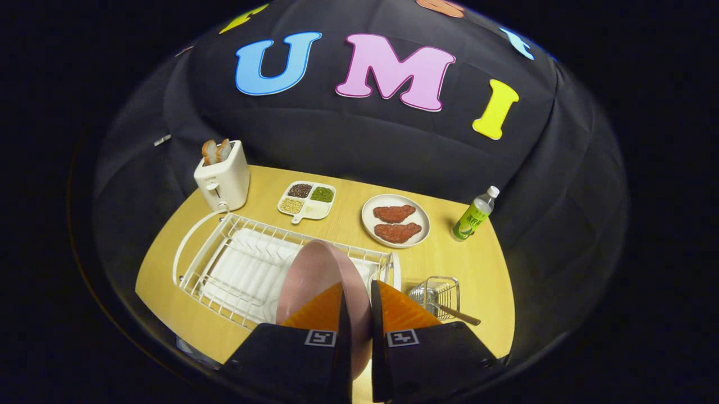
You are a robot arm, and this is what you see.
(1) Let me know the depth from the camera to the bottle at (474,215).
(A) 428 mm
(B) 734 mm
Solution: A
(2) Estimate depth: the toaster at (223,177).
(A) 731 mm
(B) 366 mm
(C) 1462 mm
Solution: B
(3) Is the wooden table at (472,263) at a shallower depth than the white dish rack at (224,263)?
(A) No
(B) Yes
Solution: A
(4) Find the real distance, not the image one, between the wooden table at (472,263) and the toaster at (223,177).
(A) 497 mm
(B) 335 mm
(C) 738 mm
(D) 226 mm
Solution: C
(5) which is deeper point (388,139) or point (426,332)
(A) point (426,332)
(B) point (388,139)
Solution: B
